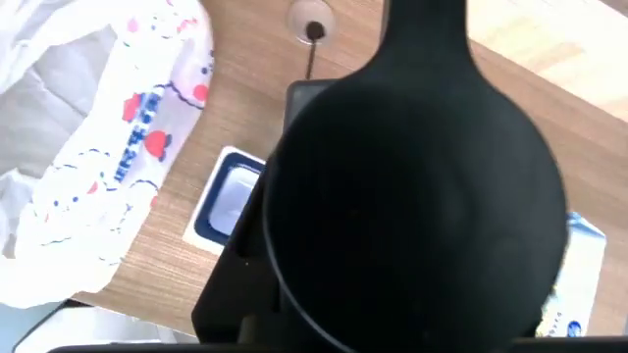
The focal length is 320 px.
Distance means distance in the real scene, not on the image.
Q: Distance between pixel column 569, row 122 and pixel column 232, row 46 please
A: approximately 551 millimetres
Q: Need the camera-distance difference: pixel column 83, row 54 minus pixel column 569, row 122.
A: approximately -171 millimetres
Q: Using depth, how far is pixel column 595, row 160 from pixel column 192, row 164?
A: approximately 632 millimetres
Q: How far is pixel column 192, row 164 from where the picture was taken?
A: approximately 389 millimetres
